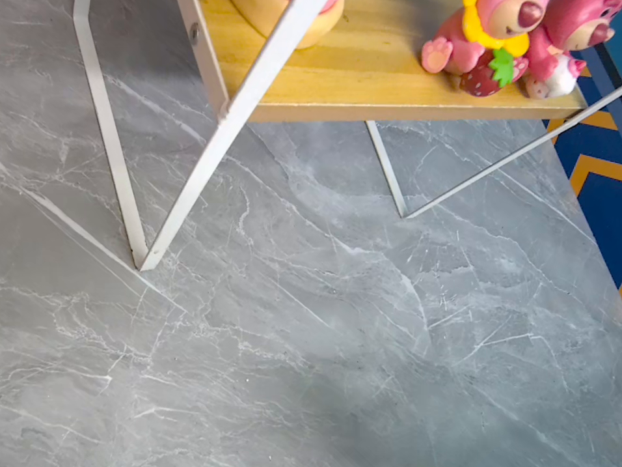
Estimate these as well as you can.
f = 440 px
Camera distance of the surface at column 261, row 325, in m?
0.33 m
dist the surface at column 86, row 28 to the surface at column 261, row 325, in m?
0.26 m
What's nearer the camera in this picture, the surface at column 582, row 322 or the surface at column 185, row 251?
the surface at column 185, row 251
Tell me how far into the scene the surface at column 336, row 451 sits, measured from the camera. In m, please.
0.33 m
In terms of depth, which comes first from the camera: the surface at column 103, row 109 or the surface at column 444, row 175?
the surface at column 103, row 109
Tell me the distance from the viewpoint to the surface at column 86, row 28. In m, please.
0.34 m
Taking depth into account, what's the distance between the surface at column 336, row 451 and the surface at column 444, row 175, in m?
0.33 m
